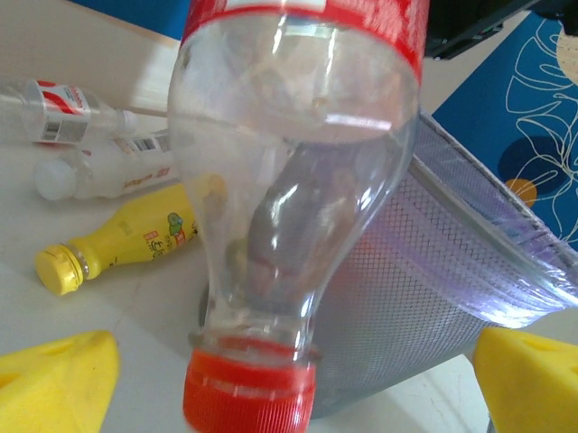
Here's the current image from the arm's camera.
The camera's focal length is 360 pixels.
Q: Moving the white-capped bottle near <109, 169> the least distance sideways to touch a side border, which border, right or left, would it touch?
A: left
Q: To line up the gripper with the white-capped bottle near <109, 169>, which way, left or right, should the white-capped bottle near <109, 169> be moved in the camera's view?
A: right
